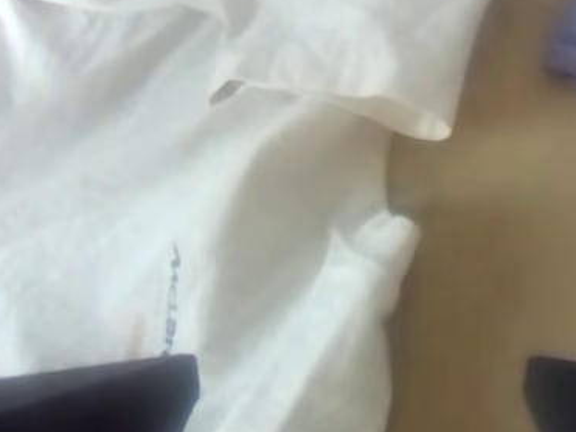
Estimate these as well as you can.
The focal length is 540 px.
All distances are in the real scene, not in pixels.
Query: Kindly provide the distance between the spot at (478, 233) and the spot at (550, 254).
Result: Roughly 3.9 cm
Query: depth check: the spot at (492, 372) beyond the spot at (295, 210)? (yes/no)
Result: No
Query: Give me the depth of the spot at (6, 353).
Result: Roughly 31.5 cm
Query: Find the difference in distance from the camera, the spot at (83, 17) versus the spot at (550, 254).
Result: Roughly 18.6 cm
